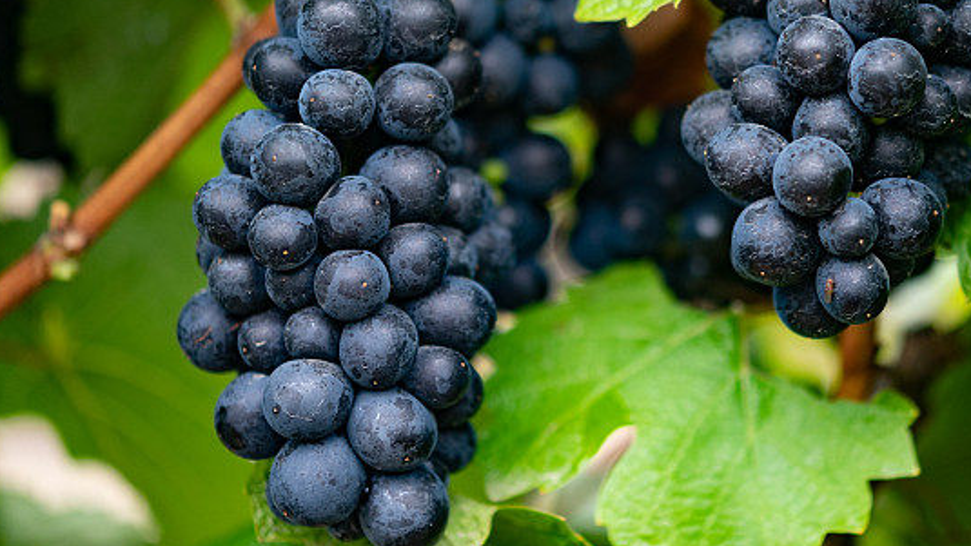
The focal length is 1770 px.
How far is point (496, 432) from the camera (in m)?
0.317
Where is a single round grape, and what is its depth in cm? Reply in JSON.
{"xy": [314, 483], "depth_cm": 26.4}
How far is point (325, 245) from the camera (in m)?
0.271
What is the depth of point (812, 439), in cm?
31.1
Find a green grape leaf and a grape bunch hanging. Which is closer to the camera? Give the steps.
Green grape leaf: pixel (688, 439), depth ~ 31.3 cm
Grape bunch hanging: pixel (347, 260), depth ~ 26.7 cm
Compare the depths: 26.7 < 31.3
Answer: grape bunch hanging
